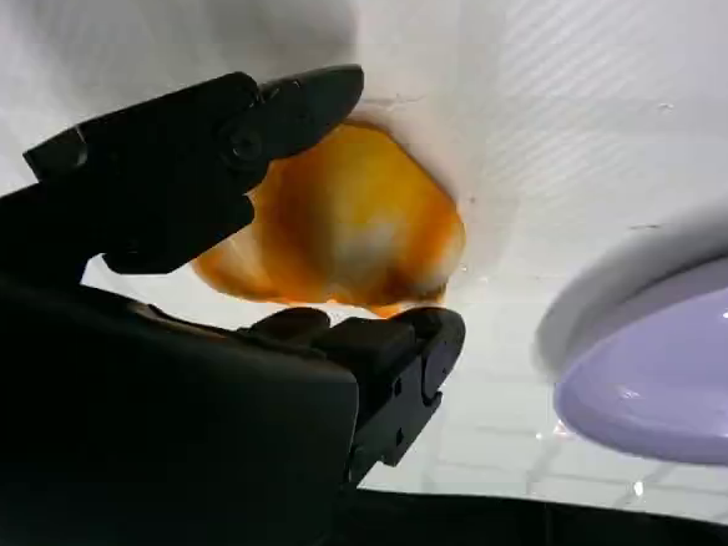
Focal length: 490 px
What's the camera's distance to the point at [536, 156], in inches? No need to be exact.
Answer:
6 in.
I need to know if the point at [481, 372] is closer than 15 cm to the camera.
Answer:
No.
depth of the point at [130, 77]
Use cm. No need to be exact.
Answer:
16 cm.
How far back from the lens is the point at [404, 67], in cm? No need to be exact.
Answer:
14 cm.
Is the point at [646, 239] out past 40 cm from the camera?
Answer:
No.
